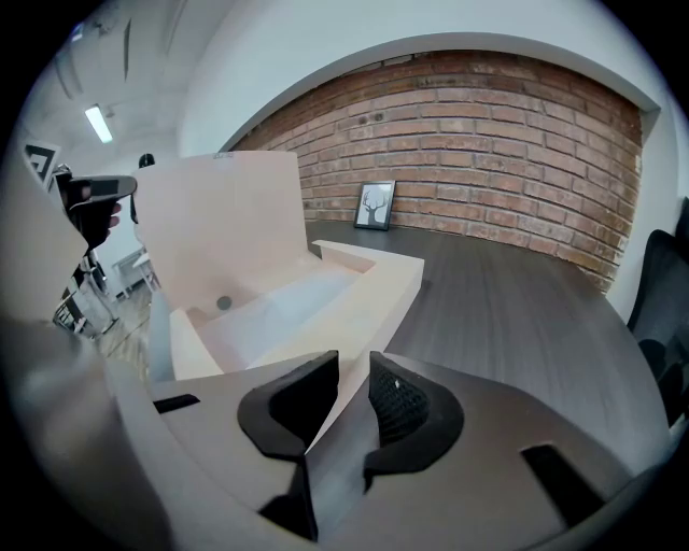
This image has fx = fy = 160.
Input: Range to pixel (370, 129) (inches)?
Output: 20.1 inches
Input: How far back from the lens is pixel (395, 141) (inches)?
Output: 19.4 inches
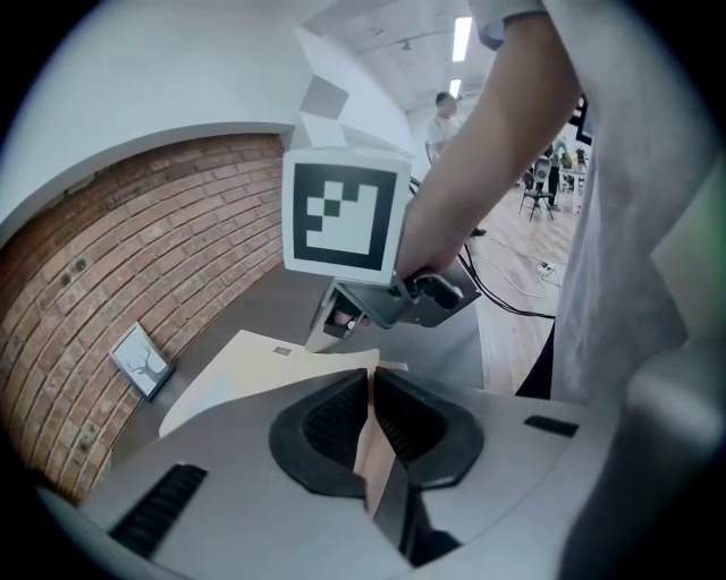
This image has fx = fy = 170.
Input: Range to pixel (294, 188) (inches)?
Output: 2.8 inches
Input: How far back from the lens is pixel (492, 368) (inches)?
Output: 27.6 inches
